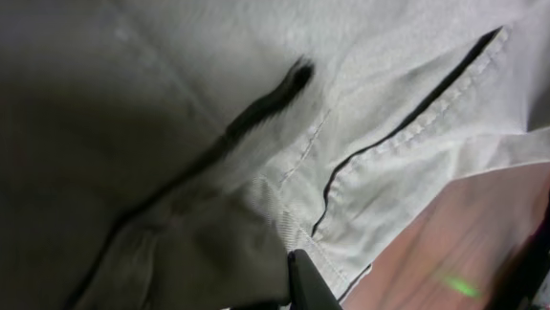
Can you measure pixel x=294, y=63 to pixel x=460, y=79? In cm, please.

approx. 9.7 cm

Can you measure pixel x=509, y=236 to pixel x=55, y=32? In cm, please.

approx. 43.1 cm

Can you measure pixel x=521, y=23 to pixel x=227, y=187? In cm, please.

approx. 17.4 cm

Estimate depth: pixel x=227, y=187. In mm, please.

approx. 114 mm

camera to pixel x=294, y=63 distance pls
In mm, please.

approx. 119 mm

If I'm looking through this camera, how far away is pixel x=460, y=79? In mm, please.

approx. 157 mm

